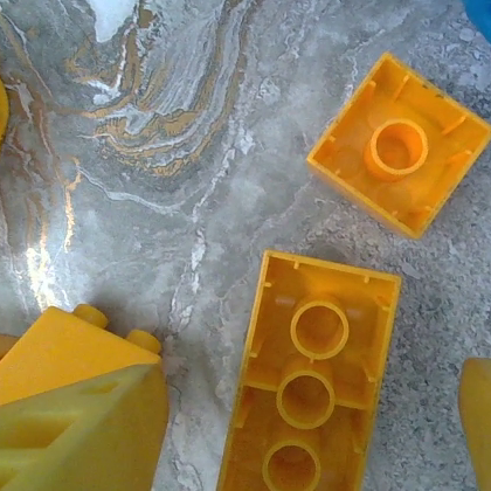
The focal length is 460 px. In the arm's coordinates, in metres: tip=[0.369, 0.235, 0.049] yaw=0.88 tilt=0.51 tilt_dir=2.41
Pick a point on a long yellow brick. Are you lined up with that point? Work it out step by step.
Long yellow brick: pixel (310, 380)
Going straight down, the gripper lands at: (312, 369)
Offset right in the picture: about 0.000 m
Offset up in the picture: about -0.004 m
Picture right, in the arm's axes = (cos(yaw), sin(yaw)) = (cos(0.88), sin(0.88)) = (0.637, 0.771)
Picture up, in the arm's axes = (-sin(yaw), cos(yaw)) = (-0.771, 0.637)
Move = offset right * picture right + offset up * picture up = 0.000 * (0.637, 0.771) + (-0.004) * (-0.771, 0.637) = (0.003, -0.003) m
Goal = tip + move = (0.369, 0.235) + (0.003, -0.003) = (0.372, 0.232) m
Distance to move = sqrt(0.003^2 + (-0.003)^2) = 0.004 m
Lined up (within 0.02 m)? 0.004 < 0.02, so yes
